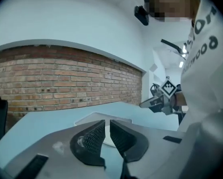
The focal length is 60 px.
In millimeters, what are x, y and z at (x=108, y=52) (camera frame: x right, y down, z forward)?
(-31, -460, 692)

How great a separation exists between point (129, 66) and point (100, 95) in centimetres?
85.9

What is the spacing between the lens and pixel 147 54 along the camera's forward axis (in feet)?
4.68

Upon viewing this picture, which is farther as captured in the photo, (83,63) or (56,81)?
(83,63)

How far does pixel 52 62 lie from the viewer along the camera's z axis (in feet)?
1.39

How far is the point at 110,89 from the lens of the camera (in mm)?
904

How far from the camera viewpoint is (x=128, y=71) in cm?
117.9

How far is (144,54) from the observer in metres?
1.40

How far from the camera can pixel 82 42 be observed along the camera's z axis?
0.48 metres

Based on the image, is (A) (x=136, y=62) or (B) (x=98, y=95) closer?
(B) (x=98, y=95)

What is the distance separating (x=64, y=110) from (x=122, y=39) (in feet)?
4.33

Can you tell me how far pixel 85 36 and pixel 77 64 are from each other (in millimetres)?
326

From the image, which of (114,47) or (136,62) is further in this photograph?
(136,62)

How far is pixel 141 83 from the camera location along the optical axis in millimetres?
1549

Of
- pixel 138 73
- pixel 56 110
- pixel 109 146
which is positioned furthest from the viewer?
pixel 138 73

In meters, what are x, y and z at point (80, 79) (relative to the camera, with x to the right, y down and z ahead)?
(-0.350, -0.108, 0.628)

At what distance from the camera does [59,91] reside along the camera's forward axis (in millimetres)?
492

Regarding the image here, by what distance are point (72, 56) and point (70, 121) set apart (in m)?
0.64

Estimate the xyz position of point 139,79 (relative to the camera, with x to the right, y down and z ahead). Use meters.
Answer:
(0.695, -0.247, 1.468)

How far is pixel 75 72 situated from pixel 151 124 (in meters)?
0.83

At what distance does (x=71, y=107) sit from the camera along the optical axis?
0.57 metres

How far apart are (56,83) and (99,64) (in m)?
0.56

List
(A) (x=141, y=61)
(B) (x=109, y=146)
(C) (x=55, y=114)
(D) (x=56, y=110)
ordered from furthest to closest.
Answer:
1. (A) (x=141, y=61)
2. (D) (x=56, y=110)
3. (C) (x=55, y=114)
4. (B) (x=109, y=146)
